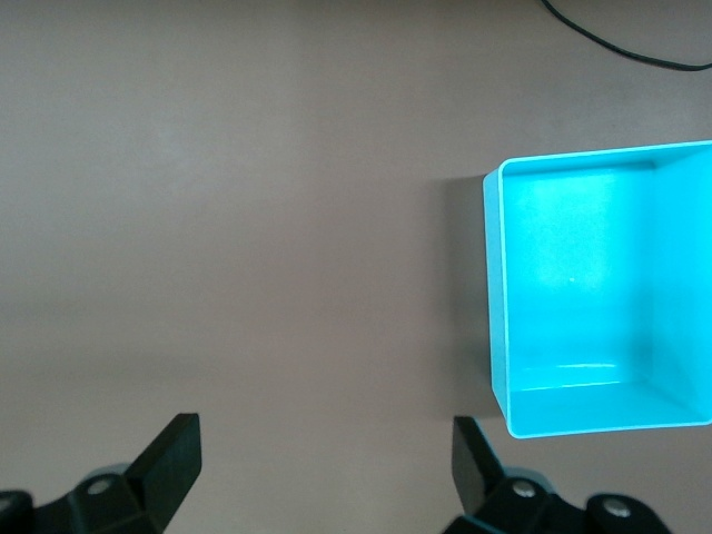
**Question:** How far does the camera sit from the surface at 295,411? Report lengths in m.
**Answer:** 0.589

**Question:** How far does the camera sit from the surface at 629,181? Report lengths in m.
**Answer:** 0.537

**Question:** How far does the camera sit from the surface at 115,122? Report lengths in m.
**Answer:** 0.545

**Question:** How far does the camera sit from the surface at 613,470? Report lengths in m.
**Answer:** 0.586

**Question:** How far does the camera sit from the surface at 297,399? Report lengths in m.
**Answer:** 0.587

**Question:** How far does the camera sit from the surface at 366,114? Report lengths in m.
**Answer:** 0.535

